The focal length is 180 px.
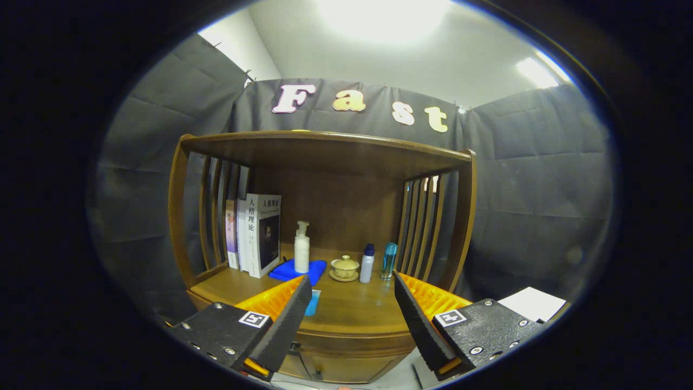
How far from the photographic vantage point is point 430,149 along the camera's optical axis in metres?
0.23

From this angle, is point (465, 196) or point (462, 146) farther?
point (462, 146)

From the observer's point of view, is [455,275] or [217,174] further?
[217,174]

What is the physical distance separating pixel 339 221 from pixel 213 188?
399mm

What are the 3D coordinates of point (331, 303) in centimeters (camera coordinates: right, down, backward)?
(-4.9, 27.3, -35.3)

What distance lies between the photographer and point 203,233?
0.31 m

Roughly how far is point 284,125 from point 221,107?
1.669ft

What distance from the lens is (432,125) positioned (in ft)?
3.27

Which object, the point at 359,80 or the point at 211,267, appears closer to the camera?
the point at 211,267

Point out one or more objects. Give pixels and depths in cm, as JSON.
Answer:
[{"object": "blue cloth", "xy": [289, 269], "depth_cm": 46.4}, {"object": "countertop", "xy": [357, 311], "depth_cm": 32.3}, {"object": "cabinet", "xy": [325, 216], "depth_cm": 57.3}, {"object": "lidded cup", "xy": [345, 267], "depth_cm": 46.0}]

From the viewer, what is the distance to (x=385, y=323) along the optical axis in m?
0.28

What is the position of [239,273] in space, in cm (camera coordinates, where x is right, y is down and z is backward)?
(-32.7, 24.0, -40.1)

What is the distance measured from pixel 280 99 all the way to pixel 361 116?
0.57 metres

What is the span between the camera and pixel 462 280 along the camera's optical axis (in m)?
0.88

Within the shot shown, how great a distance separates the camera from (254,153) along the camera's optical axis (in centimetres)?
32.4

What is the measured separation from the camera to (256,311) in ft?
0.25

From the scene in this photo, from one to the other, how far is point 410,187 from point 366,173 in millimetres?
150

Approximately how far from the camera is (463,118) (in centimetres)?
103.4
